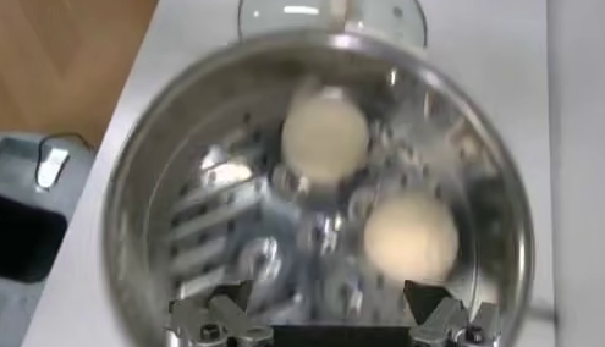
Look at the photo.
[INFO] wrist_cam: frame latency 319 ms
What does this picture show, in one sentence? A gripper's view down into a round metal vessel holding two pale, bun-like round items.
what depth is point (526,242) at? From the lens, point (526,242) is about 27.8 centimetres away.
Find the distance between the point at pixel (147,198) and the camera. The camera is separated from the point at pixel (147,198) by 33.2 centimetres.
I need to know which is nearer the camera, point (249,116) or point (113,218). In the depth comparison of point (249,116) and point (113,218), the closer one is point (113,218).
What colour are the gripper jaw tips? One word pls Black
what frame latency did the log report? 319 ms
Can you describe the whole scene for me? A wide, shiny metal pot or steamer with holes in its base sits on a white surface, with two round pale items inside. A clear lid is partly visible behind it and dark gripper jaws show at the bottom edge. There's a brown floor at the top left, and the image is a bit blurry.
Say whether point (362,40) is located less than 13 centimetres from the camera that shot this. no
